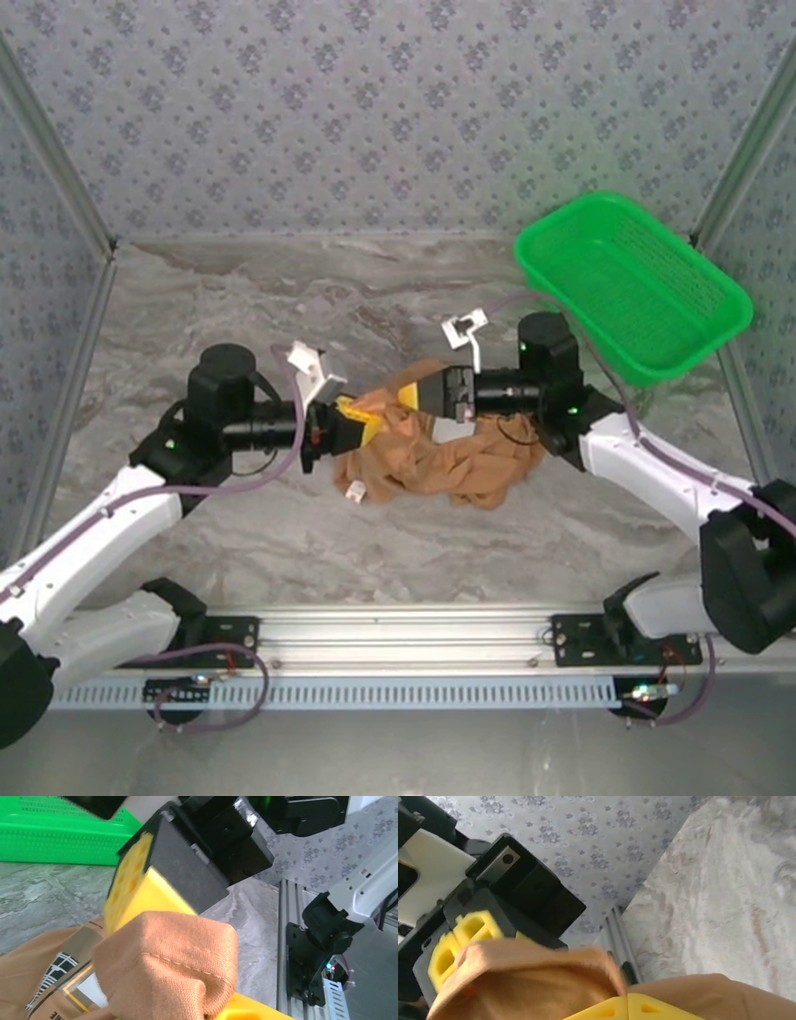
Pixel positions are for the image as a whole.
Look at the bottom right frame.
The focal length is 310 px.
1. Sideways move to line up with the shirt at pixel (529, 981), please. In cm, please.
Left: 3.7 centimetres.
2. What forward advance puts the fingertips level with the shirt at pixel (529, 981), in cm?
2.1 centimetres.
